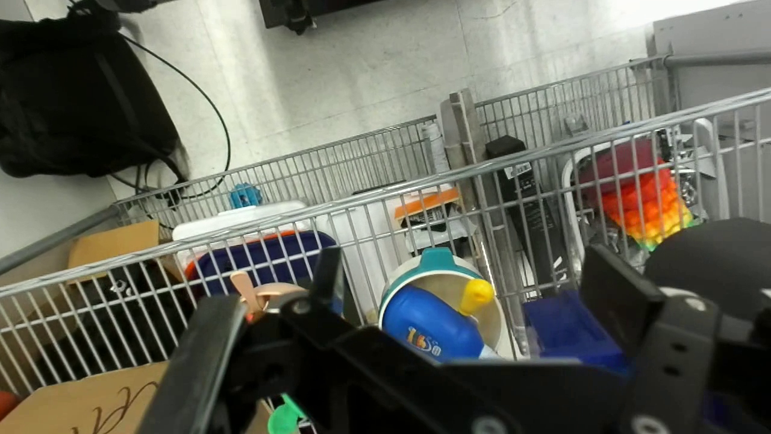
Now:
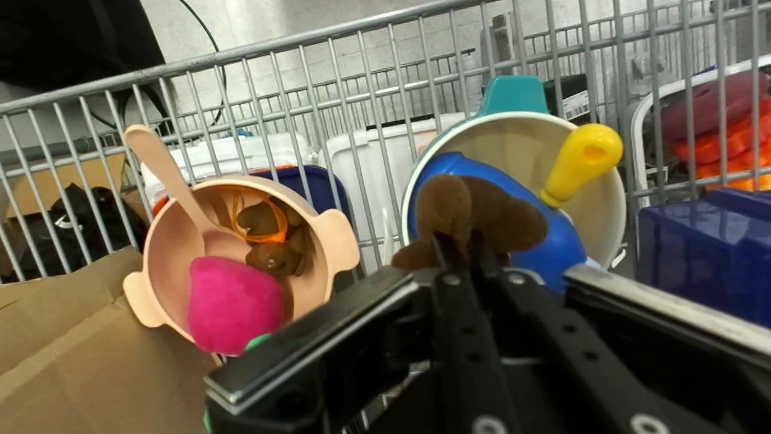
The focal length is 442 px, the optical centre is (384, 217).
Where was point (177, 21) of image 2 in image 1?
[184, 96]
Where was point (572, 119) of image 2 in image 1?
[515, 177]
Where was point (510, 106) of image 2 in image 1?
[436, 266]
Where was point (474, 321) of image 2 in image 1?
on the gripper
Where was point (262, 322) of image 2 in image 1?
hidden
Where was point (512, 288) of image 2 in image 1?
on the gripper
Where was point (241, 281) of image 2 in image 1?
hidden
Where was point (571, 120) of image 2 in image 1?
[515, 177]
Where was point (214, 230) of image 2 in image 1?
hidden
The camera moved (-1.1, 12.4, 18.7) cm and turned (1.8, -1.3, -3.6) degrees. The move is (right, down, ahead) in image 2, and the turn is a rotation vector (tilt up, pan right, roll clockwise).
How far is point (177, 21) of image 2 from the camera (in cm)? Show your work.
Match in image 1: (184, 96)
Lens distortion: small
With the camera's turn undone = (184, 96) rotated by (-1.8, 1.3, 3.6) degrees = (205, 100)
Shift in y = 100 - 21 = 79 px
Pixels from centre = 100 - 217 = -117 px
Depth = (focal length × move down - pixels from centre × move ahead) / shift = (442 × 12.4 - (-117) × 18.7) / 79 = (5480.8 - (-2187.9)) / 79 = 7668.7 / 79 = 97.1 cm
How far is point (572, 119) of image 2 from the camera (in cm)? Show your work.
Match in image 1: (515, 177)
Lens distortion: small
With the camera's turn undone = (515, 177) rotated by (-1.8, 1.3, 3.6) degrees = (528, 199)
Shift in y = 199 - 119 = 80 px
Pixels from centre = 199 - 217 = -18 px
Depth = (focal length × move down - pixels from centre × move ahead) / shift = (442 × 12.4 - (-18) × 18.7) / 80 = (5480.8 - (-336.6)) / 80 = 5817.4 / 80 = 72.7 cm
